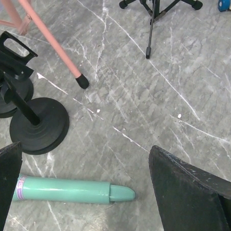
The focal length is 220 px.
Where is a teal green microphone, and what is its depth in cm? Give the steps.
Pixel: (67, 189)
Edge pixels: (73, 202), (74, 180)
Size in pixels = sqrt((74 - 73)^2 + (202 - 180)^2) = 22 px
Actual size ≈ 3.1 cm
Distance from the camera = focal length * actual size / size in pixels = 220 * 3.1 / 22 = 31.0 cm
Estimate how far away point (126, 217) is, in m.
0.320
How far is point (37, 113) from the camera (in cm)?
41.0
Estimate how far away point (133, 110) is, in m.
0.396
